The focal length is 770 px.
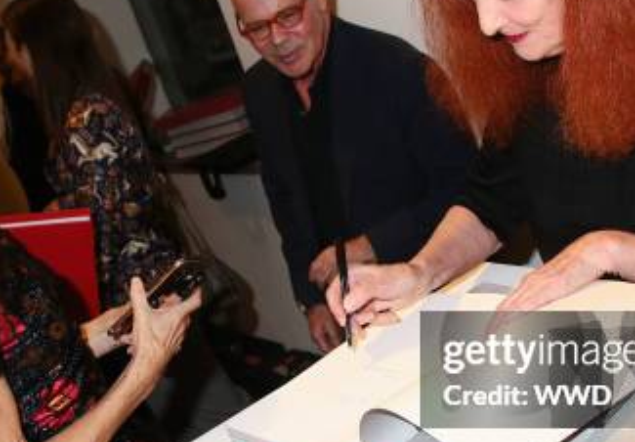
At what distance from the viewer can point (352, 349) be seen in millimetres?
1067

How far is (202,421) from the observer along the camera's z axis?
243 centimetres

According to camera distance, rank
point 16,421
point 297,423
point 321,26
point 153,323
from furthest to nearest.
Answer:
point 321,26
point 153,323
point 16,421
point 297,423

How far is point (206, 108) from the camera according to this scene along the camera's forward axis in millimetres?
3251

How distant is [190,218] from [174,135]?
593mm

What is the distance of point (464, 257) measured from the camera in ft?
4.69

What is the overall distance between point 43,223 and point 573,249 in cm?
103

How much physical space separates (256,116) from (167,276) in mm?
944

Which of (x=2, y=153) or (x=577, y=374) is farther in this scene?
(x=2, y=153)

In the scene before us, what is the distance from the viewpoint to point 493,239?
1.50 meters

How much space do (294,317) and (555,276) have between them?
101 inches

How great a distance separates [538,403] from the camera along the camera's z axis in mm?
733

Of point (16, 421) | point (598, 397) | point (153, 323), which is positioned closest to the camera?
point (598, 397)

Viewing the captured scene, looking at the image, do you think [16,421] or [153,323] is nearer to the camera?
[16,421]

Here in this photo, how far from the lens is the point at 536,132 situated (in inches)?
52.4

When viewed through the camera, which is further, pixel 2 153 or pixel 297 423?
pixel 2 153

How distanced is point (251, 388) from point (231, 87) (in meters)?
1.32

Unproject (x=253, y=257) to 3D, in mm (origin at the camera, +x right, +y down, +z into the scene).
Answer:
(-300, 168, 3588)

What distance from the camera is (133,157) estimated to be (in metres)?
2.15

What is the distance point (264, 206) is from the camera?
10.9 ft

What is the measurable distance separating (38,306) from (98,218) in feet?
2.72

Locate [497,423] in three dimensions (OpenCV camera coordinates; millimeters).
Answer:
(169, 190, 724)

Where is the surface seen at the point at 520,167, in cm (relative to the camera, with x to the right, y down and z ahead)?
(36, -10, 138)
